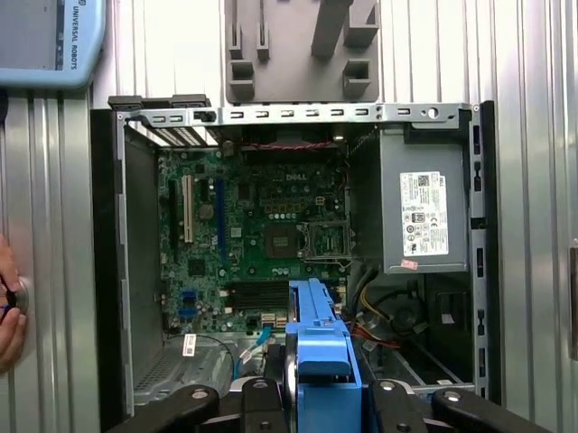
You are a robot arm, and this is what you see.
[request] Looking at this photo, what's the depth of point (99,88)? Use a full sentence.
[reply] The range from the camera to point (99,88) is 47.5 centimetres.
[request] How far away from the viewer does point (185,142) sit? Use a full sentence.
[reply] Point (185,142) appears at a camera distance of 43.4 centimetres.
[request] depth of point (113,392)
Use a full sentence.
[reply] The estimated depth of point (113,392) from the camera is 31.1 centimetres.
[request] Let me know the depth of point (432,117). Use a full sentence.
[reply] Point (432,117) has a depth from the camera of 31.8 centimetres.
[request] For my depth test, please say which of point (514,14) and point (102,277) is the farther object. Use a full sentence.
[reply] For point (514,14) versus point (102,277), the deeper object is point (514,14).
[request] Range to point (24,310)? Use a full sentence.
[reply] The depth of point (24,310) is 47.6 centimetres.
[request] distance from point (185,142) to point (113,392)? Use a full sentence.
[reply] The segment joining point (185,142) and point (113,392) has a length of 27.7 centimetres.
